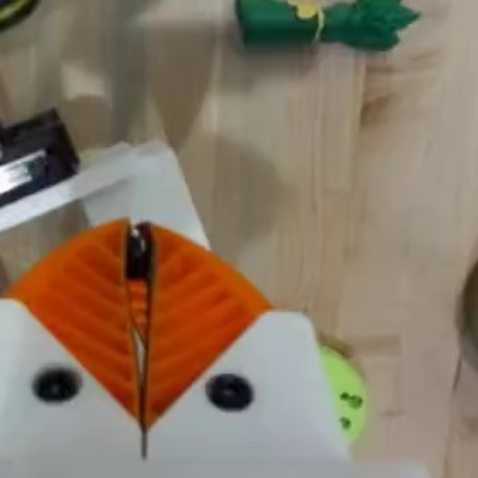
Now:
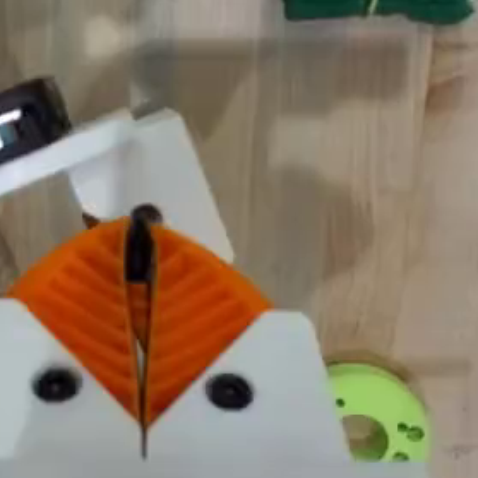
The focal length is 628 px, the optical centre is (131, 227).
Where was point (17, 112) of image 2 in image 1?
[42, 151]
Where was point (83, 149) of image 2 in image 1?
[96, 181]
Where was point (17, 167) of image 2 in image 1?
[42, 196]
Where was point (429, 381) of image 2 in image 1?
[366, 355]
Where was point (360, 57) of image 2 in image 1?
[306, 79]
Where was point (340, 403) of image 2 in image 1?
hidden
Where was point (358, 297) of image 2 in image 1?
[306, 285]
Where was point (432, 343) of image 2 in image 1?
[368, 323]
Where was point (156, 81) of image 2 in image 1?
[130, 99]
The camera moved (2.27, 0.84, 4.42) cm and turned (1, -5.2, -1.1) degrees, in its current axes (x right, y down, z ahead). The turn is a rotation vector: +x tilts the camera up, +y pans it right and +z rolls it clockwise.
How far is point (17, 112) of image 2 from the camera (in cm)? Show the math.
In image 1: (42, 151)
Lens distortion: small
Corrected for the turn = (42, 151) rotated by (-1, 5.2, 1.1) degrees = (101, 162)
Shift in x = 101 - 17 = 84 px
Pixels from centre = 101 - 131 = -30 px
Depth = (focal length · move right - pixels from centre · move ahead) / shift = (628 · 2.27 - (-30) · 4.42) / 84 = (1425.56 - (-132.6)) / 84 = 1558.16 / 84 = 18.5 cm
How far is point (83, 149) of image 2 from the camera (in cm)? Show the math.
In image 1: (96, 181)
Lens distortion: small
Corrected for the turn = (96, 181) rotated by (-1, 5.2, 1.1) degrees = (154, 192)
Shift in x = 154 - 83 = 71 px
Pixels from centre = 154 - 131 = 23 px
Depth = (focal length · move right - pixels from centre · move ahead) / shift = (628 · 2.27 - 23 · 4.42) / 71 = (1425.56 - 101.66) / 71 = 1323.9 / 71 = 18.6 cm
